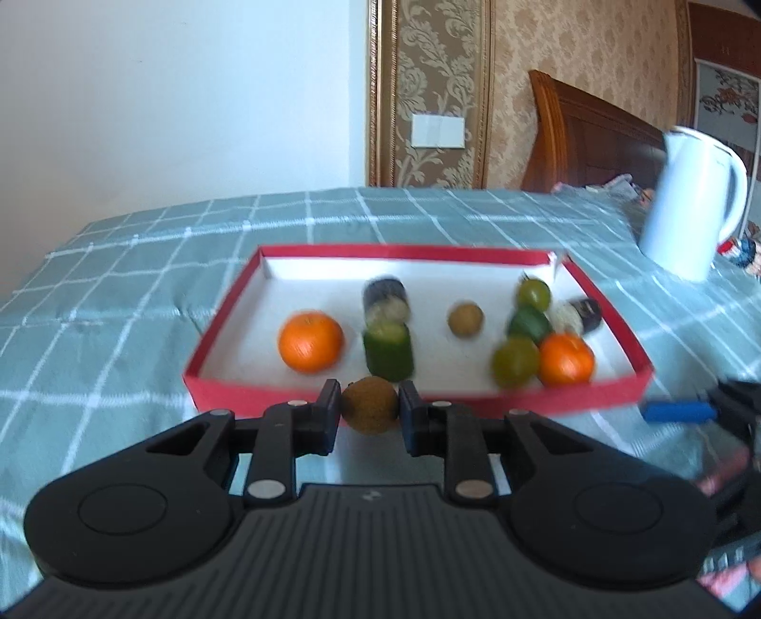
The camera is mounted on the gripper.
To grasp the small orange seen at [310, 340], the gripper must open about 4 centimeters.
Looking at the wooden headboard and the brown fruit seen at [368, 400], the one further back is the wooden headboard.
